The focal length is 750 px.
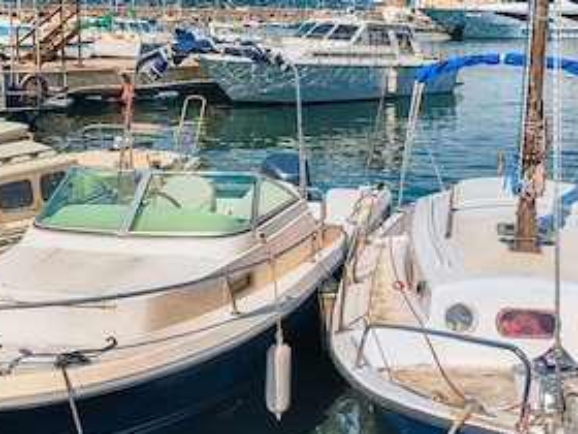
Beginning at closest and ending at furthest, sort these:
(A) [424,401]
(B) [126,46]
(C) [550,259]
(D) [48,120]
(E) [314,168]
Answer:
(A) [424,401] → (C) [550,259] → (E) [314,168] → (D) [48,120] → (B) [126,46]

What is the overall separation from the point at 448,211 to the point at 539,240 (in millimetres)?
1352

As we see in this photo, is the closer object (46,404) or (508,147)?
(46,404)

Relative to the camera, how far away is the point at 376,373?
6129 mm

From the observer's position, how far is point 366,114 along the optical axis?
33555 mm

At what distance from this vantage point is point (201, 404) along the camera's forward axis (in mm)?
7263

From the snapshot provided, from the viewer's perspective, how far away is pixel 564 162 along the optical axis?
847 inches

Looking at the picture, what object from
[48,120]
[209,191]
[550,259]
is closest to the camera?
[550,259]

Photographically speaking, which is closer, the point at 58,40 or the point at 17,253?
the point at 17,253

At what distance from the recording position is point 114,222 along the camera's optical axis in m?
8.10

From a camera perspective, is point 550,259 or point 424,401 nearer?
point 424,401

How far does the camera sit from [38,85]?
31788 millimetres

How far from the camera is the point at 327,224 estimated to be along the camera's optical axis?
410 inches

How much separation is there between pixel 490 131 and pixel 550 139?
2119cm

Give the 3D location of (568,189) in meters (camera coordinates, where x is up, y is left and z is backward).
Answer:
(0.37, -3.70, -9.49)

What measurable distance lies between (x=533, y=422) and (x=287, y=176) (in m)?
7.30

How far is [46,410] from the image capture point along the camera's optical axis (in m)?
6.29

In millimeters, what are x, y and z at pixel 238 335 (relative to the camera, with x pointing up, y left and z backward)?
(-1085, 444, -7034)

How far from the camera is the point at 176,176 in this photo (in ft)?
28.0

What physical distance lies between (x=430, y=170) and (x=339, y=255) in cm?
1267

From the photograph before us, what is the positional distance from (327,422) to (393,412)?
2.43m

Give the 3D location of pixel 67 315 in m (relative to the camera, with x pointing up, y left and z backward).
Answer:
(-0.84, 1.90, -6.85)

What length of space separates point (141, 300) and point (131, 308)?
0.36ft
